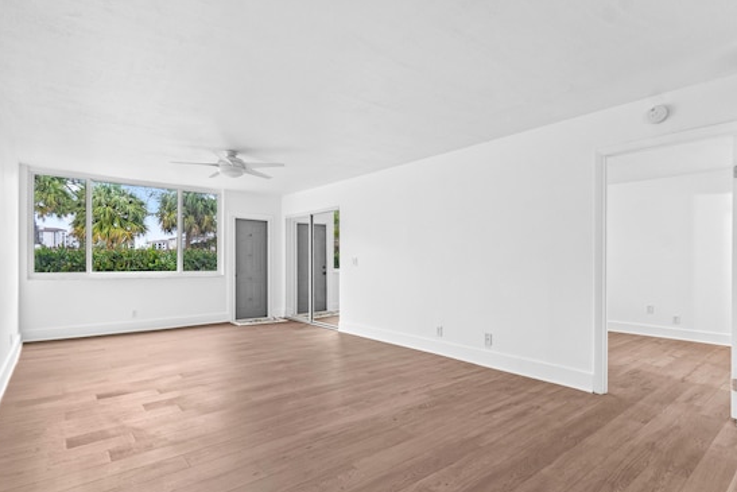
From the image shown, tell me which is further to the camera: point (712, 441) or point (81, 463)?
point (712, 441)

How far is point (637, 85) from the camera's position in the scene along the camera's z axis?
3.18m

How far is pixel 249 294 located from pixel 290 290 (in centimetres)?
83

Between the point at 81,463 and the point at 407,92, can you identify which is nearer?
the point at 81,463

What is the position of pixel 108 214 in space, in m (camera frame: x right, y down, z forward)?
(-4.29, -0.50, 6.19)

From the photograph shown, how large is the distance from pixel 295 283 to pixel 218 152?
3851 mm

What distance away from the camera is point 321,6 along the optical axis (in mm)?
2152

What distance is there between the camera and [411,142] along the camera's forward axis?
463 cm

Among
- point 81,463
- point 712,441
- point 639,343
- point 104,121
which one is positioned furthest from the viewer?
point 639,343

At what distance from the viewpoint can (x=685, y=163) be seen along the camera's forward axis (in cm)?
545

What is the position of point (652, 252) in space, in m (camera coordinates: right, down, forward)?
(4.59, 0.12, 6.55)

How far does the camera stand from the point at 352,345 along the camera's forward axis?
5.50 meters

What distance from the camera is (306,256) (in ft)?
27.4

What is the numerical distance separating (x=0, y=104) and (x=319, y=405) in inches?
151

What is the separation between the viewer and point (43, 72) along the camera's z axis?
9.12 feet

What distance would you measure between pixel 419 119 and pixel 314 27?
1.76 meters

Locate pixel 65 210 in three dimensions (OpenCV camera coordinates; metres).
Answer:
(-4.75, -0.54, 5.84)

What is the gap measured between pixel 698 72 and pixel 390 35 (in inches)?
91.4

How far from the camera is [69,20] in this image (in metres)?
2.19

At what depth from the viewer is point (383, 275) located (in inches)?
232

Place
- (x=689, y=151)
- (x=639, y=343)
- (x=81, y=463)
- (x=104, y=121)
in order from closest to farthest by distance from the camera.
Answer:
(x=81, y=463)
(x=104, y=121)
(x=689, y=151)
(x=639, y=343)

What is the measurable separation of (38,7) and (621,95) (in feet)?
13.4

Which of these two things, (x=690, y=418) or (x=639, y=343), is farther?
(x=639, y=343)
